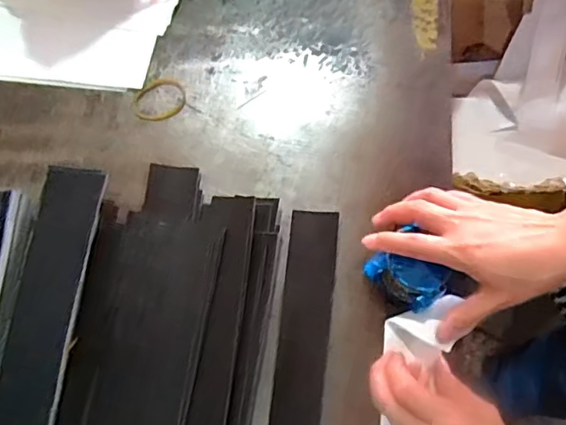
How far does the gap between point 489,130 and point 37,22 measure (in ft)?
2.821

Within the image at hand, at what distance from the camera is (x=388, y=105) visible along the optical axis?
0.526m

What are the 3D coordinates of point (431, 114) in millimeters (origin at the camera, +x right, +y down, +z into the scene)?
(148, -98, 529)

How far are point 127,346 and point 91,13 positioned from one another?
1.125 ft

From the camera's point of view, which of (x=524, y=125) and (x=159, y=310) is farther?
(x=524, y=125)

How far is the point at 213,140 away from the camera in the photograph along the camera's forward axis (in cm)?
52.9

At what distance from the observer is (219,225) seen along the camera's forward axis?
1.662 feet

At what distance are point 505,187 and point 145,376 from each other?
0.513 metres

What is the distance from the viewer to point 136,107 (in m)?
0.545

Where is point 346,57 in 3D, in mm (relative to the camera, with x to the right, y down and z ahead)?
(64, -156, 542)

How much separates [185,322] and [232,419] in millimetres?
97

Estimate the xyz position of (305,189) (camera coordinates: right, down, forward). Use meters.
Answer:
(0.022, -0.021, 0.505)

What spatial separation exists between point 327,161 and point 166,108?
16.7cm

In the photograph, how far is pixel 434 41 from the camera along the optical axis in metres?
0.536

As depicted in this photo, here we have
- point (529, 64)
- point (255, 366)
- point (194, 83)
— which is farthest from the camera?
point (529, 64)

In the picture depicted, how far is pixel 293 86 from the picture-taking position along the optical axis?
0.538 m

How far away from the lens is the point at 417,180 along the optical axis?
505mm

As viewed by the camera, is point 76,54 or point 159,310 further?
point 76,54

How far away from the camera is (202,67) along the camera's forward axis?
0.552 m

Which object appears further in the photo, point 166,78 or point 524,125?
point 524,125

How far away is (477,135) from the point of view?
110.7cm

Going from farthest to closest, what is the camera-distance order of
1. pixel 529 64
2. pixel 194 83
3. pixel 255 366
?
pixel 529 64 → pixel 194 83 → pixel 255 366

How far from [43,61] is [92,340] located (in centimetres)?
28.8
